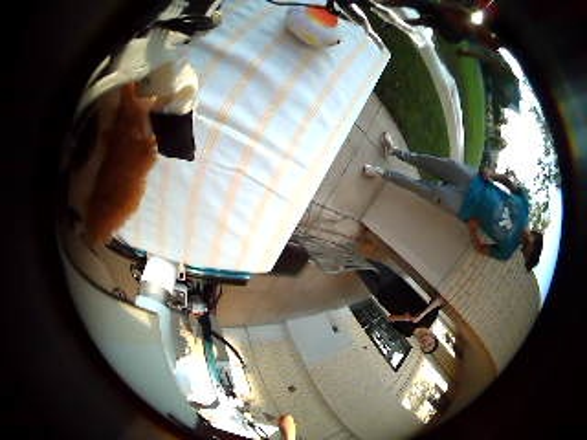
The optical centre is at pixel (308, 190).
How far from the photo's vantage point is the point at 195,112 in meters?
0.147

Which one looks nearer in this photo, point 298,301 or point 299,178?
point 299,178

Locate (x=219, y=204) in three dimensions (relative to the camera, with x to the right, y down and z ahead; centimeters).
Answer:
(-16.0, 0.5, 22.7)

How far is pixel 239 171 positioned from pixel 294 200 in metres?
0.126

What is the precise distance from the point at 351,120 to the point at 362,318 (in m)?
5.410

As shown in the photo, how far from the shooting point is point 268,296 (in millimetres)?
1690

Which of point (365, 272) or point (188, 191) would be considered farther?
point (365, 272)

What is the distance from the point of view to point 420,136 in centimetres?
148.9

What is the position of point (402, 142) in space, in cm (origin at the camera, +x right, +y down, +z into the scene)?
(118.7, -73.9, 140.1)

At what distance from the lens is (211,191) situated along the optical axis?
0.696ft

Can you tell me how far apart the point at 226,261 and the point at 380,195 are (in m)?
1.695

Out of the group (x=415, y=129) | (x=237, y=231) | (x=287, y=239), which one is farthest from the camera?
(x=415, y=129)

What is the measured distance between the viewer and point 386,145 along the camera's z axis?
128.2 cm

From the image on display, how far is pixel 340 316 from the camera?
295.6 cm

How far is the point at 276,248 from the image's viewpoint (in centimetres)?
33.2

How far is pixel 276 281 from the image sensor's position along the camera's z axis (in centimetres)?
158.4

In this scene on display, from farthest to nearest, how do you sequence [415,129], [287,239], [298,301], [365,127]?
[298,301] → [415,129] → [365,127] → [287,239]

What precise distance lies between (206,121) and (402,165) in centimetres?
207.3

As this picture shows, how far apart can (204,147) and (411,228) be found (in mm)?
1600

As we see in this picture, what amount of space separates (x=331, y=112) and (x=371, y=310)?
5457 mm

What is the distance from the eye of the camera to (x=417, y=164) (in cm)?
100.6

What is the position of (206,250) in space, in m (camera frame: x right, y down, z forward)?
(-0.220, 0.106, 0.252)
